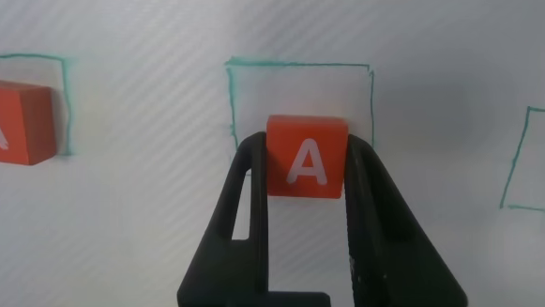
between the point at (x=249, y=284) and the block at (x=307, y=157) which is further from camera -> the block at (x=307, y=157)
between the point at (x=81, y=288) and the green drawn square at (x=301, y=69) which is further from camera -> the point at (x=81, y=288)
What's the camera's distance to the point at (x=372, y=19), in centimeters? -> 11.3 centimeters
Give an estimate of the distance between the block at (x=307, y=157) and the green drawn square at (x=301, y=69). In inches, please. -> 1.4 inches
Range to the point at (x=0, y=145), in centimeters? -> 11.7 centimeters
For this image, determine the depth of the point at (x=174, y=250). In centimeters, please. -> 14.6 centimeters
